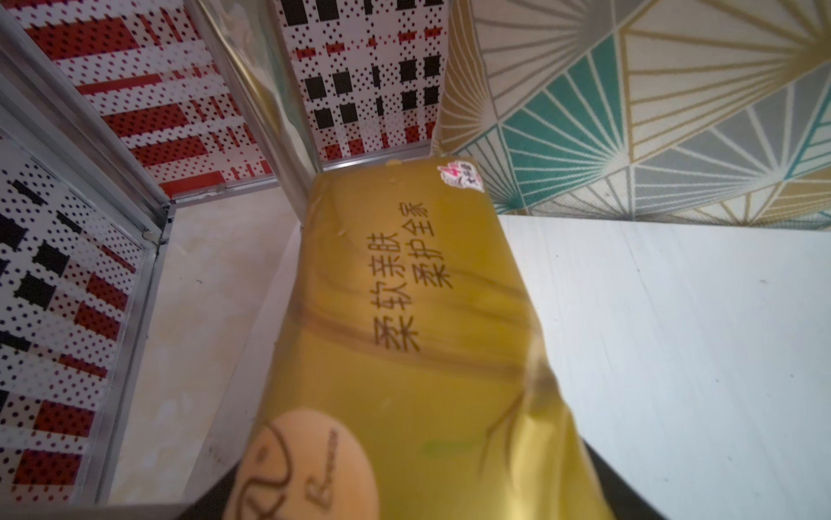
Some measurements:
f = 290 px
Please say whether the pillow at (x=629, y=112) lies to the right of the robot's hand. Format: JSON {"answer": true}
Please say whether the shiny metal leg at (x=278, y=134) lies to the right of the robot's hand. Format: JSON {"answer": false}
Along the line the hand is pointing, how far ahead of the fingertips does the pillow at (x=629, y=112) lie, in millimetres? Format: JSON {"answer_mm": 100}
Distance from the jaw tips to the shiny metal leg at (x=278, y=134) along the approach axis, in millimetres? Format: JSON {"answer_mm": 95}
